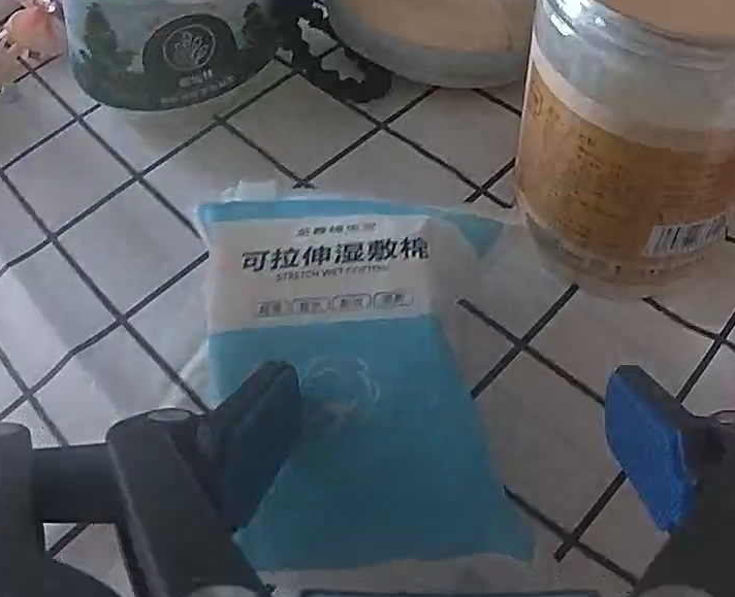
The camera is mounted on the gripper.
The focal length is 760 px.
Query: Not the pixel distance, the real one: how far is the point at x=317, y=529 from the point at x=151, y=502? Reply in plain English.
Result: Taking depth into account, the point at x=317, y=529 and the point at x=151, y=502 are 3.8 in apart.
Query: From this vantage point, how far off is the point at x=317, y=529? Reply in plain English.
Result: From where the picture was taken, the point at x=317, y=529 is about 6.7 in away.
Query: Work out how far the point at x=9, y=103 is from the camera's viewpoint. Reply in plain English.
Result: The camera sees the point at x=9, y=103 at a depth of 12.0 in.
Query: Is it more than 10 in from the camera to the point at x=721, y=110? Yes or no?
Result: no
Query: The point at x=18, y=477 is it farther from camera than the point at x=358, y=207? Yes or no?
Result: no
